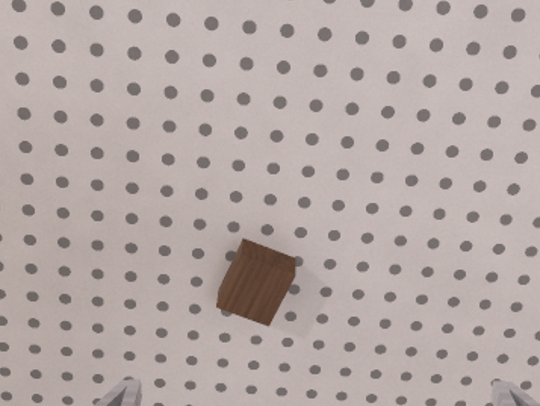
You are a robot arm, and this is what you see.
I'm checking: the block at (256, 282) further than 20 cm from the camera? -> Yes
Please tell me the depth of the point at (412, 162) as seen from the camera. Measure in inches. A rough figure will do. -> 14 in
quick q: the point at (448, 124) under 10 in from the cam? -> No
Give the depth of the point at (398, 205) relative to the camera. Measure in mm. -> 375 mm
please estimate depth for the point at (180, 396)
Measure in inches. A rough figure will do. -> 17 in
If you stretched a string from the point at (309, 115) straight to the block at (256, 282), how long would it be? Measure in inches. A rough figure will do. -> 4 in
